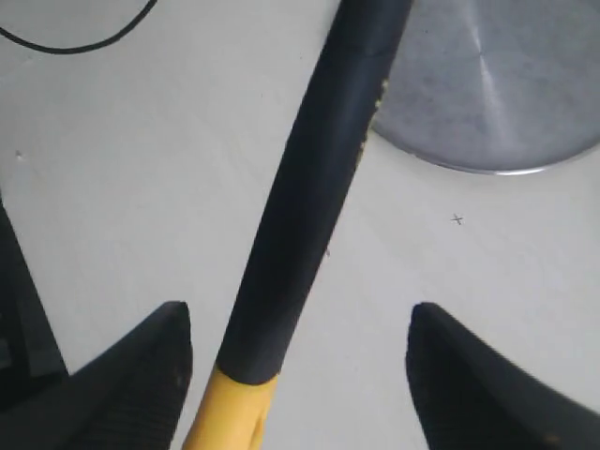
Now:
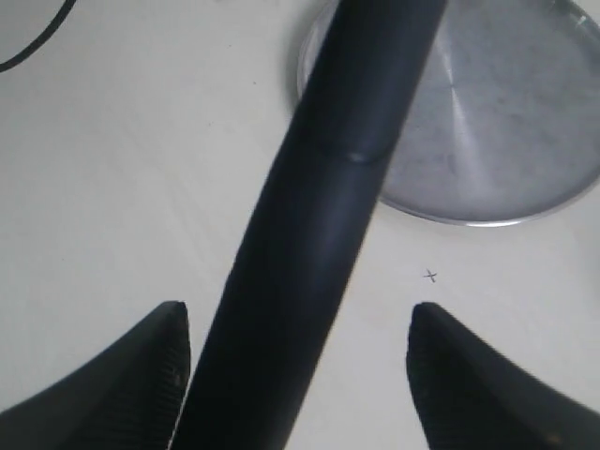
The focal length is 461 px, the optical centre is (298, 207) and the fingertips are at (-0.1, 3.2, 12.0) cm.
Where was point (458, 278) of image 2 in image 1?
[482, 221]
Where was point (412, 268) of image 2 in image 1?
[440, 213]
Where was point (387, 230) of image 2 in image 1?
[421, 181]
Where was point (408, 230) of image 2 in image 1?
[439, 180]
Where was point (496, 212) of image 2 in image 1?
[519, 163]
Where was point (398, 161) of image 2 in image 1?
[430, 121]
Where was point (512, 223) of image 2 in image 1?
[534, 171]
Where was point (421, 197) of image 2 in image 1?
[452, 152]
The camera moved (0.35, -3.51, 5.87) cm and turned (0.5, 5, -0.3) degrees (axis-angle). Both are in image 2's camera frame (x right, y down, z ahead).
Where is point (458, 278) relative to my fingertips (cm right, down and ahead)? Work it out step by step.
Match in image 1: (482, 221)
Lens distortion: small
With the camera's turn undone = (482, 221) rotated by (-0.5, -5, 0.3) degrees = (437, 225)
Disparity in y = 225 − 278 = -53 px
Pixels from centre = 225 − 207 = 18 px
Depth = (focal length × move down − pixels from centre × move ahead) ÷ disparity = (461 × (-3.51) − 18 × 5.87) ÷ (-53) = (-1618.11 − 105.66) ÷ (-53) = -1723.77 ÷ (-53) = 32.5 cm
Right of the camera = (x − centre x) × depth ÷ focal length = (458 − 298) × 32.5 ÷ 461 = 11.3 cm
Down from the camera = (y − centre y) × depth ÷ focal length = (278 − 207) × 32.5 ÷ 461 = 5.0 cm
From the fingertips = (right, down, depth) − fingertips = (11.3, 5.0, 32.5) − (-0.1, 3.2, 12.0) = (11.4, 1.8, 20.5) cm
If I closed now, would that point be between the fingertips? no
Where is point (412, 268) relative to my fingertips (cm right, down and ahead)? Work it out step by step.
Match in image 1: (440, 213)
Lens distortion: small
With the camera's turn undone = (440, 213) rotated by (-0.5, -5, 0.3) degrees = (397, 217)
Disparity in y = 217 − 268 = -51 px
Pixels from centre = 217 − 207 = 10 px
Depth = (focal length × move down − pixels from centre × move ahead) ÷ disparity = (461 × (-3.51) − 10 × 5.87) ÷ (-51) = (-1618.11 − 58.7) ÷ (-51) = -1676.81 ÷ (-51) = 32.9 cm
Right of the camera = (x − centre x) × depth ÷ focal length = (412 − 298) × 32.9 ÷ 461 = 8.1 cm
Down from the camera = (y − centre y) × depth ÷ focal length = (268 − 207) × 32.9 ÷ 461 = 4.4 cm
From the fingertips = (right, down, depth) − fingertips = (8.1, 4.4, 32.9) − (-0.1, 3.2, 12.0) = (8.2, 1.2, 20.9) cm
If I closed now, would that point be between the fingertips? no
